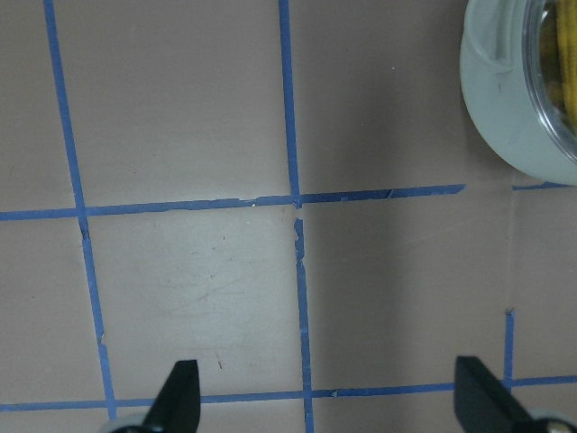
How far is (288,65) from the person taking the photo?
432 mm

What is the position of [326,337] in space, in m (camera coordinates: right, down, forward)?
(0.042, 0.140, 0.491)

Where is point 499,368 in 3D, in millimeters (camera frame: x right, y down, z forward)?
(247, 179, 496)

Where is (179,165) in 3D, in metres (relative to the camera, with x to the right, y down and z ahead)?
(-0.120, -0.057, 0.454)

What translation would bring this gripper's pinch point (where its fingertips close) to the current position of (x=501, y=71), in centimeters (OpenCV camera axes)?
(14.9, -17.0, 16.0)

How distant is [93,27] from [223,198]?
21.8 centimetres

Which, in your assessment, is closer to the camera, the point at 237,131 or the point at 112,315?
the point at 237,131

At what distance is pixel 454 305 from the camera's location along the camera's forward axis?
48.1 cm

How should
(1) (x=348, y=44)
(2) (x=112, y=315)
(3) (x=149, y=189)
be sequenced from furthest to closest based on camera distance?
1. (2) (x=112, y=315)
2. (3) (x=149, y=189)
3. (1) (x=348, y=44)

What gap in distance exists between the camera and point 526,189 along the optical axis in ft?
1.49

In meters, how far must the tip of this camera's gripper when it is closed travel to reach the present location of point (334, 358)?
0.35

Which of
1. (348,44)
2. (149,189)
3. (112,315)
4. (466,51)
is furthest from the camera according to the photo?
(112,315)

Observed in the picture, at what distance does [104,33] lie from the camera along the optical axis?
1.404 ft

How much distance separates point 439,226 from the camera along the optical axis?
1.519ft

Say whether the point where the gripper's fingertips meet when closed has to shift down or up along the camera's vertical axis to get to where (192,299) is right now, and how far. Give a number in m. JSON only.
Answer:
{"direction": "down", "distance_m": 0.037}

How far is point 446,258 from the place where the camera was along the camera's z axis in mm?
470

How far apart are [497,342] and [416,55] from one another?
0.34 meters

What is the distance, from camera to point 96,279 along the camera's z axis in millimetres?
480

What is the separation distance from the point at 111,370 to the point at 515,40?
20.89 inches

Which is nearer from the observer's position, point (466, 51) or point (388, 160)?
point (466, 51)

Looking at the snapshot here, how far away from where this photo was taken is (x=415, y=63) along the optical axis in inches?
16.95

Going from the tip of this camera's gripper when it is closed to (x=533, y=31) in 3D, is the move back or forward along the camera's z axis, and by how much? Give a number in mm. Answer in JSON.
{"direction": "forward", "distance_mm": 139}

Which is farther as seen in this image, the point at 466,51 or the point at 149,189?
the point at 149,189

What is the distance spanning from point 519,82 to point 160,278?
399 mm

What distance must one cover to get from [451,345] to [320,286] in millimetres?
170

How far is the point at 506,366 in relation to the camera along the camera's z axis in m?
0.49

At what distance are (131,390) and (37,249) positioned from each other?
0.656ft
